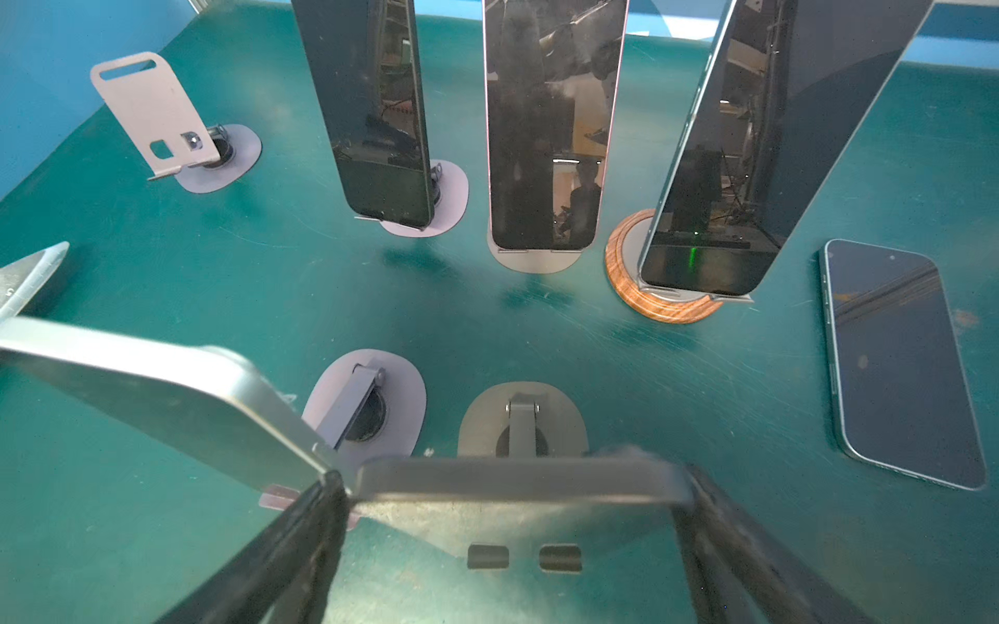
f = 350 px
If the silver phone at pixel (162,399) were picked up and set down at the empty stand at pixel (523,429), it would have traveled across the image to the right.
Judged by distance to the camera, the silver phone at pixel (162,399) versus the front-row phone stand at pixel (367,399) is closer.
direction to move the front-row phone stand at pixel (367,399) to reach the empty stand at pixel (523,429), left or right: right
